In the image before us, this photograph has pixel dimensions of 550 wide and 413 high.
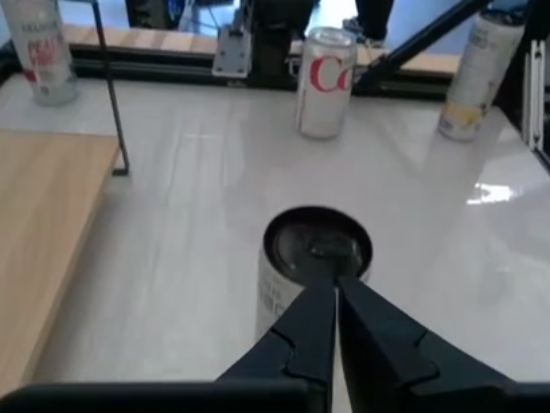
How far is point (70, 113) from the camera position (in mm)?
559

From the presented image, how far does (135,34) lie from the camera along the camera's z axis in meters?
0.73

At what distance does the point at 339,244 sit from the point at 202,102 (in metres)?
0.44

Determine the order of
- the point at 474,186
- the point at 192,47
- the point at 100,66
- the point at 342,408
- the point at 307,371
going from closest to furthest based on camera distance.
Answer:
the point at 307,371 → the point at 342,408 → the point at 474,186 → the point at 100,66 → the point at 192,47

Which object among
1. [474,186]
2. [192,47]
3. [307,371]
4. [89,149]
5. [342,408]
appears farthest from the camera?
[192,47]

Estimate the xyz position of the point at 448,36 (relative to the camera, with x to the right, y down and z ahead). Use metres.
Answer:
(0.267, -0.260, 0.662)

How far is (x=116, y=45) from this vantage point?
672 millimetres

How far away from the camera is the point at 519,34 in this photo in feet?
1.65

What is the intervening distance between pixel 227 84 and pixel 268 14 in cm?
11.4

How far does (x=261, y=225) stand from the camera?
448 mm

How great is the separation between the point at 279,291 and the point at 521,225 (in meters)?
0.40

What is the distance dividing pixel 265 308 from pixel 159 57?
0.55m

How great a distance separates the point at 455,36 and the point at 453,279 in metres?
0.39

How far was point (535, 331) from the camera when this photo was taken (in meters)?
0.38

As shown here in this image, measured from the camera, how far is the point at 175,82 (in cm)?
63.7

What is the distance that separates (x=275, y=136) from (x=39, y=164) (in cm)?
27.1

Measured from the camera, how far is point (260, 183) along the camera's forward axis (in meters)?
0.49

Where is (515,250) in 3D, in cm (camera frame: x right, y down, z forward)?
(25.8, 4.8, 45.2)

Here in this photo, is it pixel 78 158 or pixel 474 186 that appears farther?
pixel 474 186

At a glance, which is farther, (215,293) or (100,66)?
(100,66)

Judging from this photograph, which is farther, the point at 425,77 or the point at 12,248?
the point at 425,77

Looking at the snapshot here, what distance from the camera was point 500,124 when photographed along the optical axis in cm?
64.6

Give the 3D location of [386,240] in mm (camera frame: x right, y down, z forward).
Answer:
(117, 35, 448)
